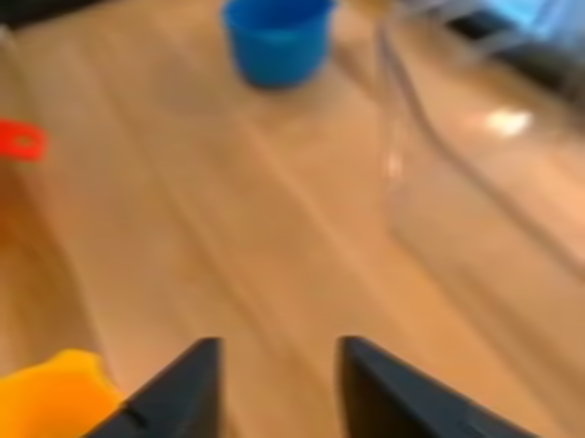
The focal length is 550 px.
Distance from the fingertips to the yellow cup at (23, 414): 15.3 cm.
